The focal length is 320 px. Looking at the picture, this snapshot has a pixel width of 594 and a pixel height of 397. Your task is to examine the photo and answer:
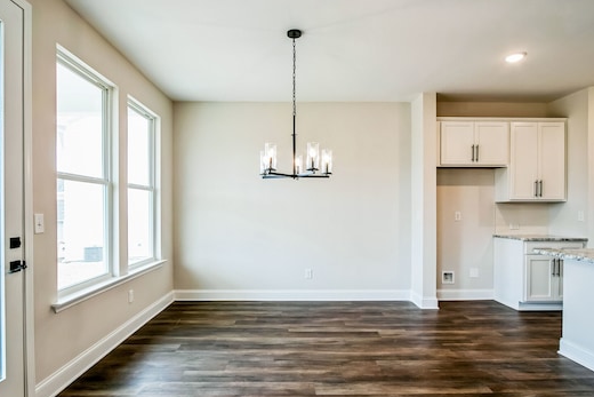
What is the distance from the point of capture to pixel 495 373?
2378 mm

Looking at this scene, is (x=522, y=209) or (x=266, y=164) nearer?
(x=266, y=164)

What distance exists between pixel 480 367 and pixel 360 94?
3.35 meters

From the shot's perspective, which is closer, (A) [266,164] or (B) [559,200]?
(A) [266,164]

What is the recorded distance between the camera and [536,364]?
2525 mm

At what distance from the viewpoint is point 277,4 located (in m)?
2.48

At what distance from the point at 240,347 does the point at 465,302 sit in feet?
10.4

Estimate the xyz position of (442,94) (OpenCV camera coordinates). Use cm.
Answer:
(194, -137, 428)

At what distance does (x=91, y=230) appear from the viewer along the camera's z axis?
2902mm

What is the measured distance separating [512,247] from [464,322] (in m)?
1.33

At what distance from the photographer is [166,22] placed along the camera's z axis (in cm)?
275

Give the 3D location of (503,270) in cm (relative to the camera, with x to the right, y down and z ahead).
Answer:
(284, 99, 425)

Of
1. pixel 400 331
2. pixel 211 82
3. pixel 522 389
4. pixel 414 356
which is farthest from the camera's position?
pixel 211 82

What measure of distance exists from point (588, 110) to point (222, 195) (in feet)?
16.0

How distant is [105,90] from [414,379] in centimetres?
371

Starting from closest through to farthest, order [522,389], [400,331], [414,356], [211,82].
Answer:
[522,389] → [414,356] → [400,331] → [211,82]

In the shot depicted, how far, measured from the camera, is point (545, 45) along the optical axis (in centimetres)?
298

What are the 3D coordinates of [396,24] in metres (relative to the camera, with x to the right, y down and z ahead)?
(0.83, -1.43, 2.71)

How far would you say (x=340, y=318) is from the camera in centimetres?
371

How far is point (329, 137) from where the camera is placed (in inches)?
181

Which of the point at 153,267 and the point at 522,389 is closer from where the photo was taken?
the point at 522,389

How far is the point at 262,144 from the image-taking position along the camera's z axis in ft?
15.1

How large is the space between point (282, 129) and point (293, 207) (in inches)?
43.5
